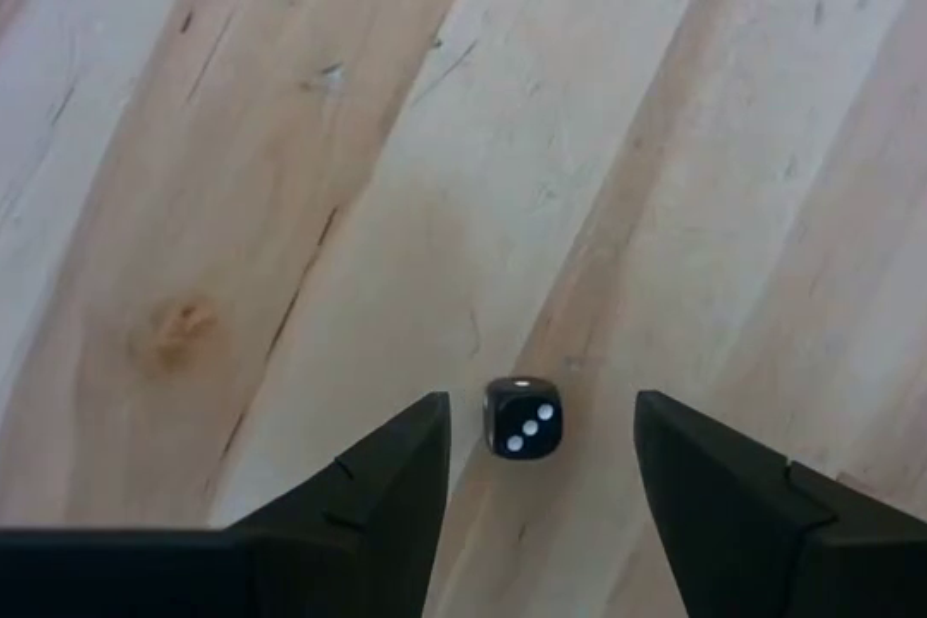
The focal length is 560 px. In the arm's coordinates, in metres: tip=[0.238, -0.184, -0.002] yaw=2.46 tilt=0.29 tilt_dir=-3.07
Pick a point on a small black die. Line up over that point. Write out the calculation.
Small black die: pixel (521, 397)
Going straight down, the gripper lands at: (549, 410)
Gap right in the picture ≈ -0.005 m
Gap up in the picture ≈ 0.003 m
Picture right, in the arm's axes = (cos(yaw), sin(yaw)) = (cos(2.46), sin(2.46)) = (-0.777, 0.630)
Picture up, in the arm's axes = (-sin(yaw), cos(yaw)) = (-0.630, -0.777)
Move = gap right * picture right + gap up * picture up = -0.005 * (-0.777, 0.630) + 0.003 * (-0.630, -0.777) = (0.002, -0.005) m
New position = tip + move = (0.238, -0.184) + (0.002, -0.005) = (0.240, -0.189) m
Distance to move = sqrt(0.002^2 + (-0.005)^2) = 0.005 m
Lined up before the move (within 0.02 m)? 0.005 < 0.02, so yes
